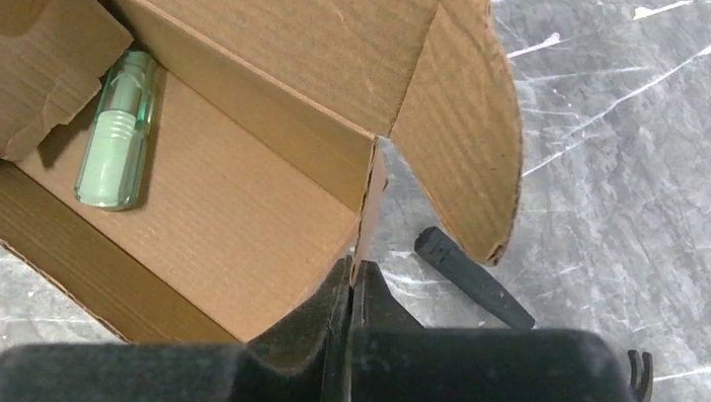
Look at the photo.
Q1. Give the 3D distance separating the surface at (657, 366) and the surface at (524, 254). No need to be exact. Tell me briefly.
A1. Approximately 0.11m.

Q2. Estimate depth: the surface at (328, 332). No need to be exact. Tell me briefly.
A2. Close to 0.08m.

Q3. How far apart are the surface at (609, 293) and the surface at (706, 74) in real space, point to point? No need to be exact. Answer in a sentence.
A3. My estimate is 0.17m.

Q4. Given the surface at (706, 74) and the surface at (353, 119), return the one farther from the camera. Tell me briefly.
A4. The surface at (706, 74), by depth.

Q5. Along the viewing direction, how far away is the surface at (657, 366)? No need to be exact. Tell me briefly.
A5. Depth: 0.26m.

